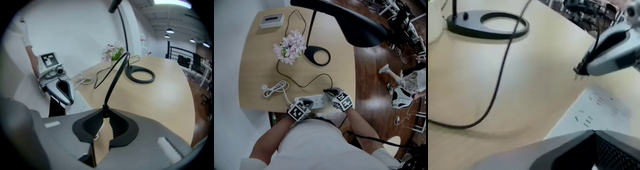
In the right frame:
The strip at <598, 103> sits 0.15m from the camera.
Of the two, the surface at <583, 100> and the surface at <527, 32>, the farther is the surface at <527, 32>.
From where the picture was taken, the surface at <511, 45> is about 0.26m away.
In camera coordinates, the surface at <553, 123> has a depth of 0.16m.
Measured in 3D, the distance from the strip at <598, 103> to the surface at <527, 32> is 0.26m.
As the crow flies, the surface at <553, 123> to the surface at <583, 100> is 0.05m.
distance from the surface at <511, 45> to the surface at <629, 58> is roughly 0.23m
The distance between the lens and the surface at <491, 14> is 0.32m.
